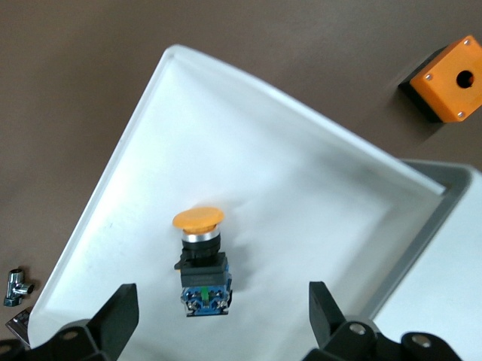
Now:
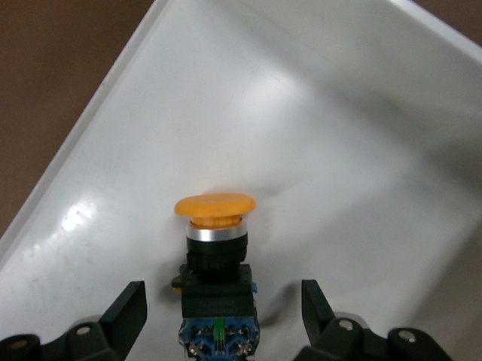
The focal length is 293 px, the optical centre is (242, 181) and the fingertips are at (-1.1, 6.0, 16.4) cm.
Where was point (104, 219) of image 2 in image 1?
[129, 227]
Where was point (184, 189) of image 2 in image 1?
[180, 204]
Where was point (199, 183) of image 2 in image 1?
[189, 200]
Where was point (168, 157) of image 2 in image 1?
[167, 184]
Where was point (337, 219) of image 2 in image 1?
[283, 219]
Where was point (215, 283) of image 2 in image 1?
[200, 266]
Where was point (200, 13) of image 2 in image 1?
[182, 86]
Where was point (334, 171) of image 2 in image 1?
[279, 187]
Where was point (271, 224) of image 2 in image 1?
[239, 224]
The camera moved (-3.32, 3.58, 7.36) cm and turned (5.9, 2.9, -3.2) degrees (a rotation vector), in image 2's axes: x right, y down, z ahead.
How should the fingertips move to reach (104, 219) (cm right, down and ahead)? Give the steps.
Match in image 1: (129, 227)
Lens distortion: small
Without the rotation = (129, 227) rotated by (-5.9, -2.9, 3.2) degrees = (106, 253)
Shift in y = 253 - 219 = 34 px
Pixels from centre = 253 - 181 = 72 px
Depth = (focal length · move down - pixels from centre · move ahead) / shift = (293 · 3.58 - 72 · 7.36) / 34 = (1048.94 - 529.92) / 34 = 519.02 / 34 = 15.3 cm
Right of the camera = (x - centre x) · depth / focal length = (104 - 242) · 15.3 / 293 = -7.2 cm
Down from the camera = (y - centre y) · depth / focal length = (219 - 181) · 15.3 / 293 = 2.0 cm
From the fingertips = (right, down, depth) - fingertips = (-7.2, 2.0, 15.3) - (-1.1, 6.0, 16.4) = (-6.1, -4.0, -1.1) cm
Between the fingers? no
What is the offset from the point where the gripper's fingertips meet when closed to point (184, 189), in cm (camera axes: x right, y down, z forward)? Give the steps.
Match in image 1: (180, 204)
Lens distortion: small
Without the rotation = (180, 204) rotated by (-5.9, -2.9, 3.2) degrees = (161, 231)
Shift in y = 231 - 189 = 42 px
Pixels from centre = 231 - 181 = 50 px
Depth = (focal length · move down - pixels from centre · move ahead) / shift = (293 · 3.58 - 50 · 7.36) / 42 = (1048.94 - 368) / 42 = 680.94 / 42 = 16.2 cm
Right of the camera = (x - centre x) · depth / focal length = (184 - 242) · 16.2 / 293 = -3.2 cm
Down from the camera = (y - centre y) · depth / focal length = (189 - 181) · 16.2 / 293 = 0.4 cm
From the fingertips = (right, down, depth) - fingertips = (-3.2, 0.4, 16.2) - (-1.1, 6.0, 16.4) = (-2.1, -5.6, -0.2) cm
Between the fingers? no
